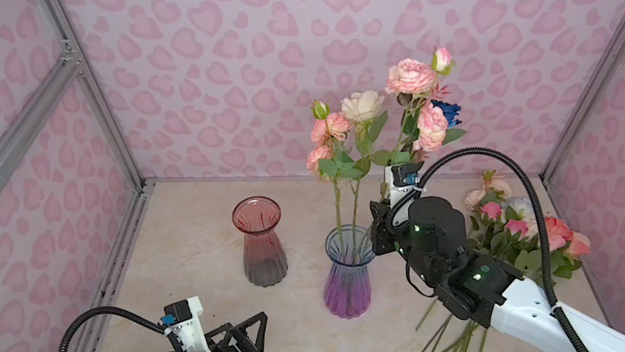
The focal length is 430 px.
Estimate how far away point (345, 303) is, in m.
0.903
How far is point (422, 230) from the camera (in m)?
0.553
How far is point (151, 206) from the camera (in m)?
1.192
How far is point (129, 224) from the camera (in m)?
1.190
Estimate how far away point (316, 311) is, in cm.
97.0
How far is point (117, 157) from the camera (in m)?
1.171
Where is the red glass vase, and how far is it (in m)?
(265, 263), 0.939 m
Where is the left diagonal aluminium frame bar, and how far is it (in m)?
(29, 121), 0.786 m
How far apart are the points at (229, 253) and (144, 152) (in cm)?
39.7
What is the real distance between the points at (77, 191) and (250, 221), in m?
0.431
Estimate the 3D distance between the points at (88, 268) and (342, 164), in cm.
70.1
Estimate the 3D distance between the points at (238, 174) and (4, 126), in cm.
58.5
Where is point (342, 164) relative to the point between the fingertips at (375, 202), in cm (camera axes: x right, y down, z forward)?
-5.9, -6.7, -0.3
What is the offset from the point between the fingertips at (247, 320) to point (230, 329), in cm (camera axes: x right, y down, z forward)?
-1.0, -0.9, -9.2
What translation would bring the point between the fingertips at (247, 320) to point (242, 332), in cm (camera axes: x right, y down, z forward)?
0.9, -0.5, -9.5
